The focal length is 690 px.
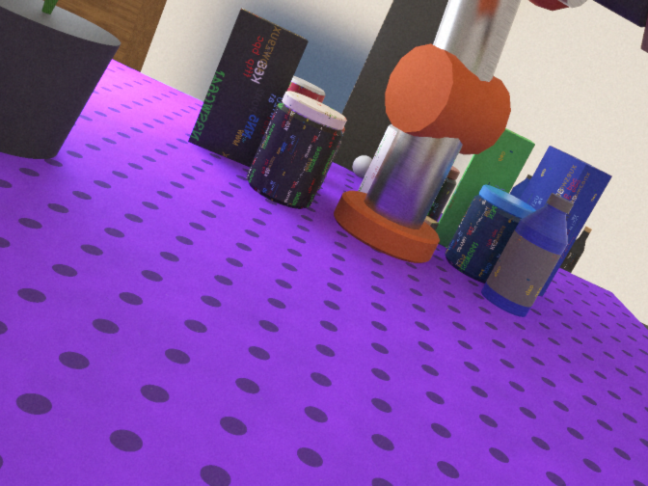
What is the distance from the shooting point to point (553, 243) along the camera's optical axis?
818mm

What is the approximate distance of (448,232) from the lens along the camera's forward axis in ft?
3.331

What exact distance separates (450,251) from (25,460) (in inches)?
27.72

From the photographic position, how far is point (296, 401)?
0.445 m

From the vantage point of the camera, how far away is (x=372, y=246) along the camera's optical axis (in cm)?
84.4

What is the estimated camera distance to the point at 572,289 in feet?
3.749

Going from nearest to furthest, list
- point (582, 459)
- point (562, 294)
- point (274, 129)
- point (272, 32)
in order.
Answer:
point (582, 459)
point (274, 129)
point (272, 32)
point (562, 294)

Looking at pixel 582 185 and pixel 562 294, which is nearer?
pixel 582 185

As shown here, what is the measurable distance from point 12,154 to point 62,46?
0.109 meters

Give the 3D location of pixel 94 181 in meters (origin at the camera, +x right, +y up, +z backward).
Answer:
(-0.210, 0.056, -0.648)

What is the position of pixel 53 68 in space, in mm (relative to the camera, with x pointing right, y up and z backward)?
(-224, 145, -590)

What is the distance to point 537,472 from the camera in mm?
496

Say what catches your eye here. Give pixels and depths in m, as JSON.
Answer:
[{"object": "ball", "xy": [362, 166], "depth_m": 1.203}, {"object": "jar", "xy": [296, 150], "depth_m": 0.821}, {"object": "bottle", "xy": [528, 257], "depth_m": 0.826}]

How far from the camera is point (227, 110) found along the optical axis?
3.016 ft

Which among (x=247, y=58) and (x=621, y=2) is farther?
(x=247, y=58)

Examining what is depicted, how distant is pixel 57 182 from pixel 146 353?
25.1cm

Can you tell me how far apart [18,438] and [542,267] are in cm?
65.2

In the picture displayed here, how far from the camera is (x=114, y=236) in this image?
557 millimetres
